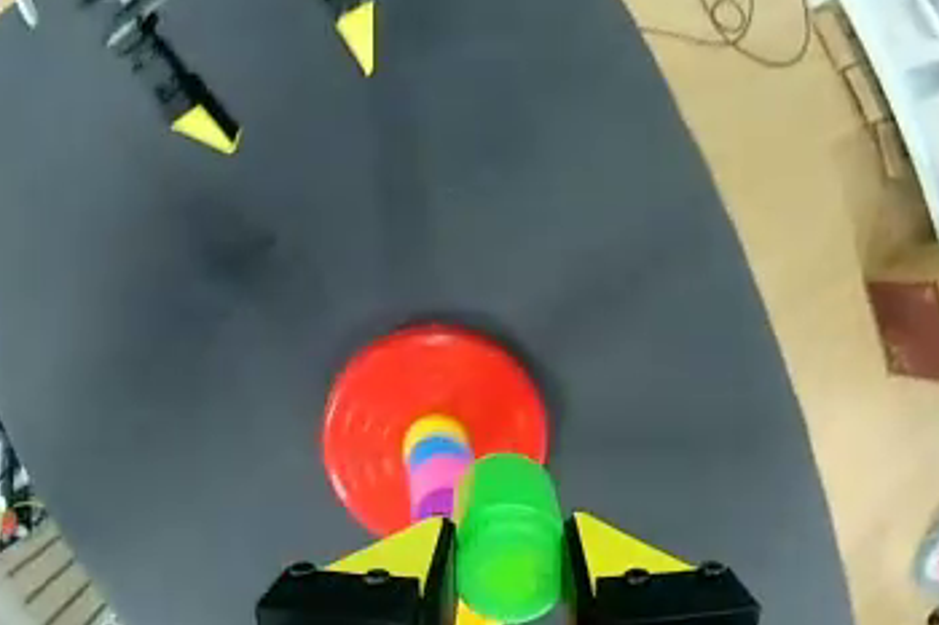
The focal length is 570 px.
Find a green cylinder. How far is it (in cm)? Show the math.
Location: (511, 508)
Endpoints: (457, 539), (562, 539)
Span in pixels = 562 - 457 = 105 px
Real span ≈ 2.1 cm
Distance = focal length * real span / span in pixels = 570 * 2.1 / 105 = 11.4 cm
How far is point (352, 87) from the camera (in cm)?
40.1
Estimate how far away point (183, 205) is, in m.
0.38
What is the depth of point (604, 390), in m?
0.45
